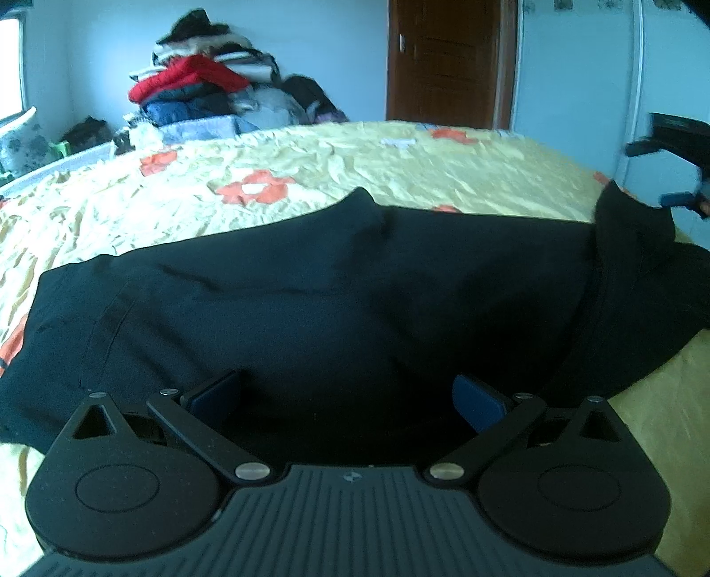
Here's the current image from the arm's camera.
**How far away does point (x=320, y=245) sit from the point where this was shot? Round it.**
Around 0.23m

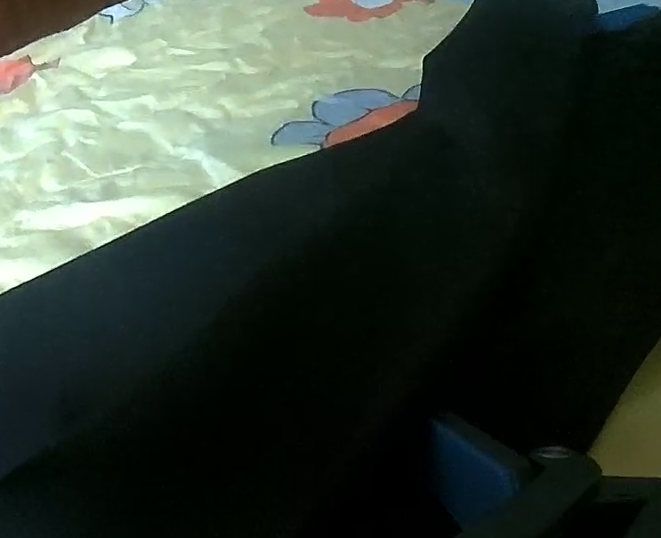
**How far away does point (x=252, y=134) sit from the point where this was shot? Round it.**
Around 0.31m

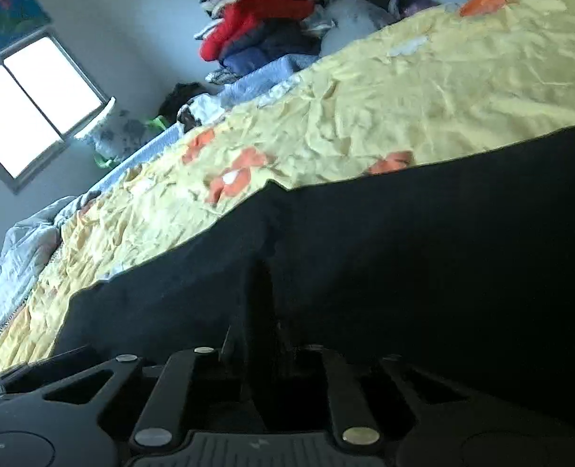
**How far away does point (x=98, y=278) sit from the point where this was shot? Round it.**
Around 0.43m

